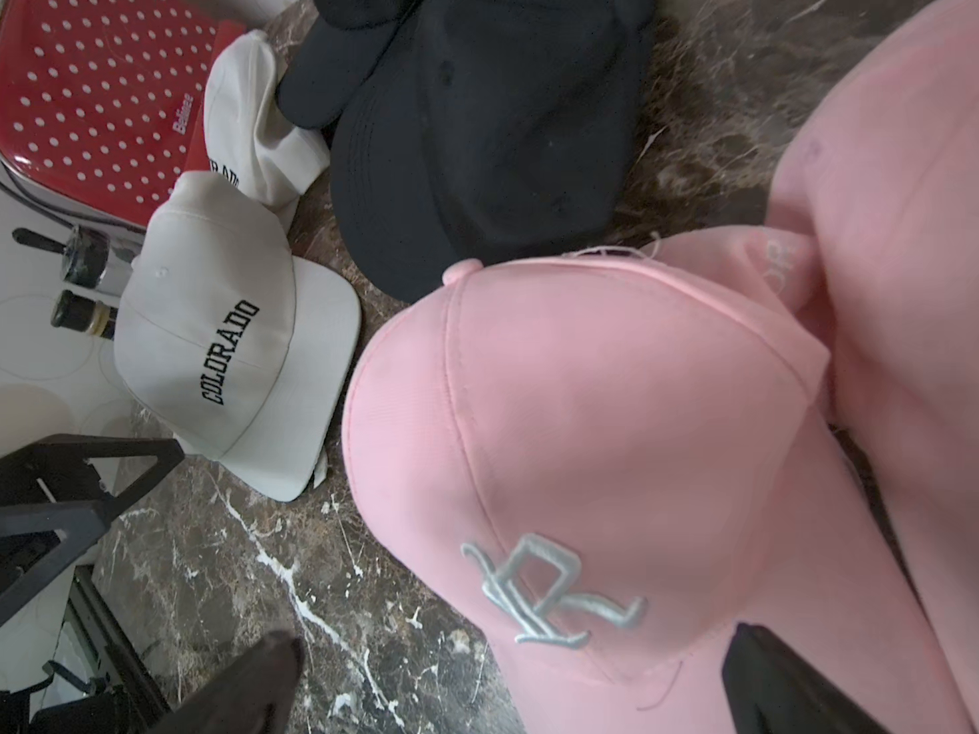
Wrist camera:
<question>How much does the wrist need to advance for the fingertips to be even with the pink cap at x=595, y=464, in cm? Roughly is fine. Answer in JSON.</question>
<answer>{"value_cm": 3}</answer>
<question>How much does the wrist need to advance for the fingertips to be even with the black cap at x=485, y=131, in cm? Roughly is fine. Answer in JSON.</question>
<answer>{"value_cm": 14}</answer>
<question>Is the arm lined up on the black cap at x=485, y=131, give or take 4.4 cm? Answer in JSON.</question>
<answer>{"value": false}</answer>
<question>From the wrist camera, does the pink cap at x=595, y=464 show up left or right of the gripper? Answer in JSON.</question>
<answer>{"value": "right"}</answer>
